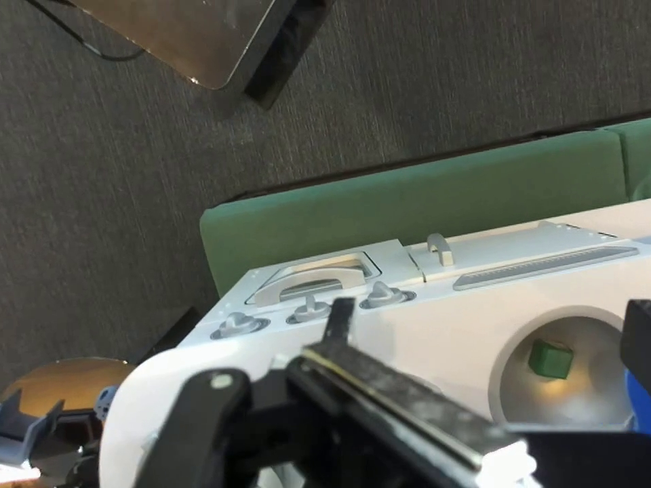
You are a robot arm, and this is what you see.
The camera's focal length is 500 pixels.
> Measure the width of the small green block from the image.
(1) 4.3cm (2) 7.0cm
1
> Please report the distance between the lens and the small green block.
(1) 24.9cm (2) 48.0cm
2
